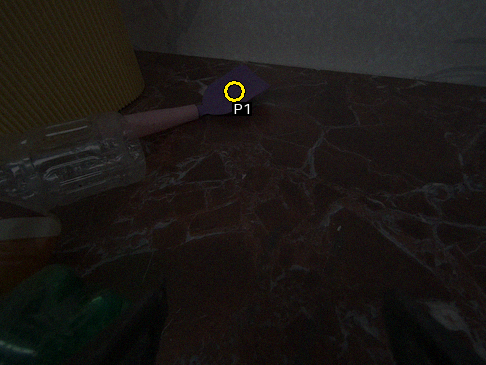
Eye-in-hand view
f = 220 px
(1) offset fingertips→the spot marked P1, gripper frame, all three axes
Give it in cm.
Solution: 4.5 centimeters left, 4.6 centimeters up and 23.9 centimeters forward, relative to the hand.
